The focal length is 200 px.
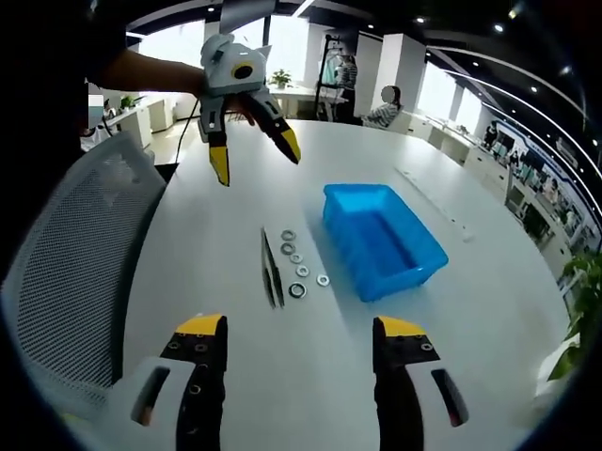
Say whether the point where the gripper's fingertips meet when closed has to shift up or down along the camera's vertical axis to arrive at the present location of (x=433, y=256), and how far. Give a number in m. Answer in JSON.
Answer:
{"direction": "up", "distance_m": 0.026}

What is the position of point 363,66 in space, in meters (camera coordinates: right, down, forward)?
(1.269, -3.399, 2.939)

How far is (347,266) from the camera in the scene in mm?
239

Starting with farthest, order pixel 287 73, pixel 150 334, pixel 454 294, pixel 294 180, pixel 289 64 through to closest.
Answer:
pixel 289 64 → pixel 287 73 → pixel 294 180 → pixel 454 294 → pixel 150 334

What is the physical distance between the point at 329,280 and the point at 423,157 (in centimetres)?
72.5

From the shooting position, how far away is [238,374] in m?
0.138

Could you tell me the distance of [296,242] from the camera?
0.264 metres

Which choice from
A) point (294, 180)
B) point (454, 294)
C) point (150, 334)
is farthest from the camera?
point (294, 180)

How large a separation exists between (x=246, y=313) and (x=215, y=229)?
13.4cm

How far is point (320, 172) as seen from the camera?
0.420 m

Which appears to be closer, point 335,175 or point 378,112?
point 335,175

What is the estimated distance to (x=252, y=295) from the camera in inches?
7.93

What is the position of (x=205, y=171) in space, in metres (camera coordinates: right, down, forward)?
(-0.209, -0.126, 0.381)

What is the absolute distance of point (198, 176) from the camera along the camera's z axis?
367mm

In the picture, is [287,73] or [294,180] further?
[287,73]

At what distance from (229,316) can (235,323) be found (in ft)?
0.033

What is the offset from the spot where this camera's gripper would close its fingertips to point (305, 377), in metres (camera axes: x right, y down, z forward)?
(-0.001, 0.072, 0.019)

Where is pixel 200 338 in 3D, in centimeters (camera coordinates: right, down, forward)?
(-4.7, 5.1, 7.4)

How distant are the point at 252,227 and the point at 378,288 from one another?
0.606 ft

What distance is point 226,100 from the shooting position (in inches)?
8.29

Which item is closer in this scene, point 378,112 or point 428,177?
point 428,177

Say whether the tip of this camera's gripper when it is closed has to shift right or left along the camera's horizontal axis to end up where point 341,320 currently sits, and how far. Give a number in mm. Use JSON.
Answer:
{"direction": "right", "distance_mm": 38}

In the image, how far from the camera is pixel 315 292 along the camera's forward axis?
21.3cm

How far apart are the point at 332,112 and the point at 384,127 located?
2.186ft

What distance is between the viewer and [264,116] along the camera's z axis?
0.769 feet

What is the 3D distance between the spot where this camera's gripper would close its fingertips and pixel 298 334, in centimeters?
6.6

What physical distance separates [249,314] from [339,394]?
12.0cm
